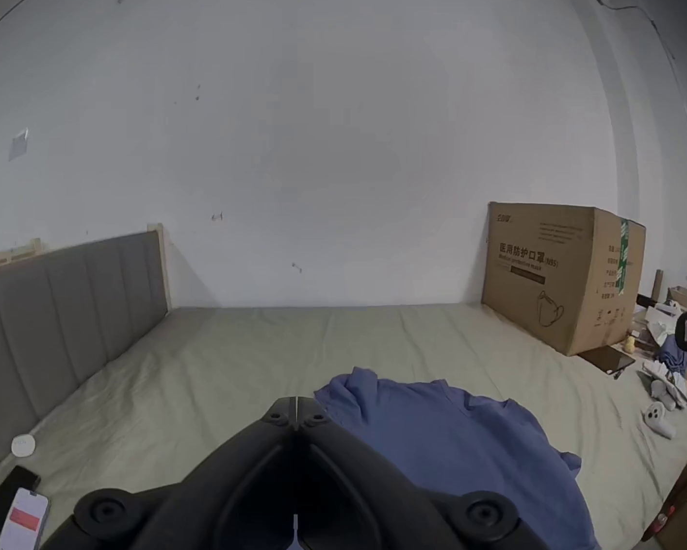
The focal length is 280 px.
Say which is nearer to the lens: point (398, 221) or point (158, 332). Point (158, 332)
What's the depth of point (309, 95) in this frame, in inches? 39.3in
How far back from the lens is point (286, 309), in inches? 43.9in
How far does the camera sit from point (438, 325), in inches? 39.5in
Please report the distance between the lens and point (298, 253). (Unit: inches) 44.9in
